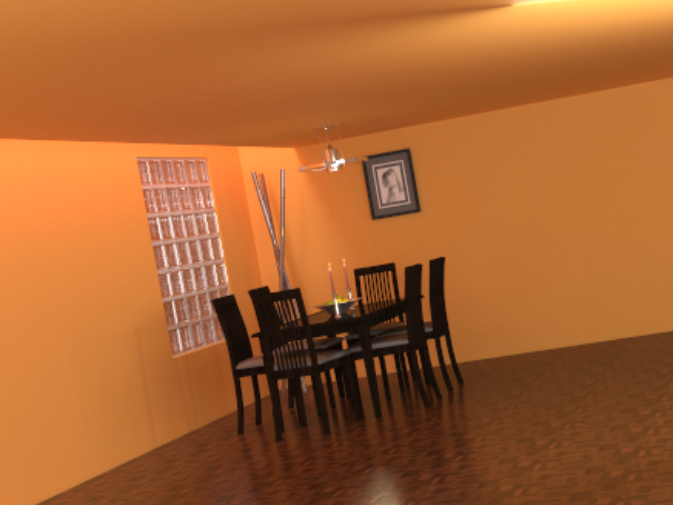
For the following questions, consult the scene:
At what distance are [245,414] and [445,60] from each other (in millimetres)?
3659

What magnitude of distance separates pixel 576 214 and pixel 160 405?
3139 mm

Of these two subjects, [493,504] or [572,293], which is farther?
[572,293]

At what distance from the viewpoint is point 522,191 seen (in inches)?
373

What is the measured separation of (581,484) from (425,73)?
2.29 metres

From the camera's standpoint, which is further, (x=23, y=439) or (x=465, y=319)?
(x=465, y=319)

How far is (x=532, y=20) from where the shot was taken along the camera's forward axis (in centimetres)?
512

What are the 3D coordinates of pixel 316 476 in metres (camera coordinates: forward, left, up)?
(6.11, 0.08, -1.00)

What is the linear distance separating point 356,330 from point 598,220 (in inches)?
98.3

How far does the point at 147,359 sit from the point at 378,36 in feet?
12.5

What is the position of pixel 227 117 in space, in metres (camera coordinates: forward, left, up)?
(6.96, 0.54, 0.67)

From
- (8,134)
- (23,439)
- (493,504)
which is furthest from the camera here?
(23,439)

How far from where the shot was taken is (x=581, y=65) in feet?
23.6

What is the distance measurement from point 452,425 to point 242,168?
149 inches

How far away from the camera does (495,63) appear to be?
253 inches

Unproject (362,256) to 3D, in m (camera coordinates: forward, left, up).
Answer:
(9.86, -0.19, -0.03)

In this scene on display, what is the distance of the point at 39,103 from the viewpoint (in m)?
5.29

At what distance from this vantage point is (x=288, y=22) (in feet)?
14.1

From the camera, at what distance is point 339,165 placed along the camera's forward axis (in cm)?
850

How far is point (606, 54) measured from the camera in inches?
269

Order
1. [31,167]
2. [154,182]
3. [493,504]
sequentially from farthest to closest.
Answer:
1. [154,182]
2. [31,167]
3. [493,504]

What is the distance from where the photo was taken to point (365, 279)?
9.15m

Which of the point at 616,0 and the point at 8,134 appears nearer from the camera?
the point at 616,0
